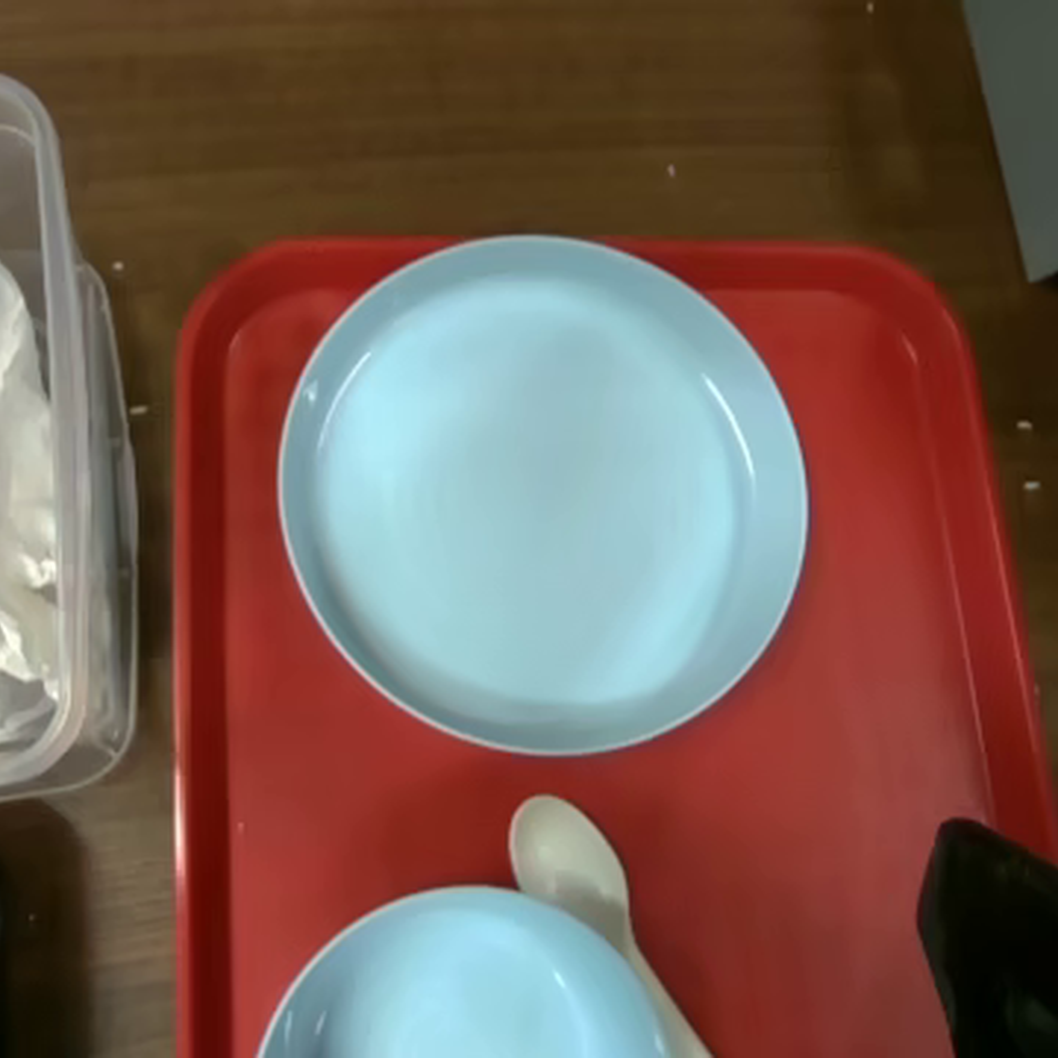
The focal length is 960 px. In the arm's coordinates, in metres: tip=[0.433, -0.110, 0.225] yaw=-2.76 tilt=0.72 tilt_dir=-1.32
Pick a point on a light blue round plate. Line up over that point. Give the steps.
Light blue round plate: at (539, 486)
Spot straight below the gripper: (384, 805)
Offset right in the picture ≈ 0.052 m
Offset up in the picture ≈ 0.113 m
Picture right, in the arm's axes = (cos(yaw), sin(yaw)) = (cos(-2.76), sin(-2.76)) = (-0.928, -0.372)
Picture up, in the arm's axes = (-sin(yaw), cos(yaw)) = (0.372, -0.928)
Move = offset right · picture right + offset up · picture up = 0.052 · (-0.928, -0.372) + 0.113 · (0.372, -0.928) = (-0.006, -0.124) m
Goal = tip + move = (0.433, -0.110) + (-0.006, -0.124) = (0.427, -0.234) m
Distance to move = √((-0.006)² + (-0.124)²) = 0.124 m
Lined up before the move (within 0.02 m)? 0.124 ≥ 0.02, so no
